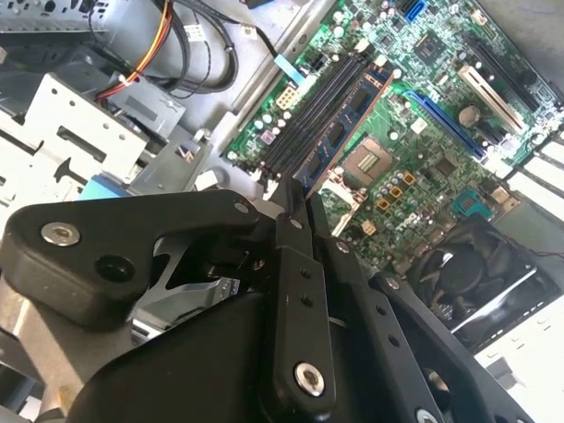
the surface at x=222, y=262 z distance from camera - 0.109m
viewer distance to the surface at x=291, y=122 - 0.346m
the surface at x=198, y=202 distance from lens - 0.100m
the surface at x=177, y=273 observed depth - 0.100m
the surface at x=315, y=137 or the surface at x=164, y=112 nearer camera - the surface at x=164, y=112
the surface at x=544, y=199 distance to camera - 0.329m
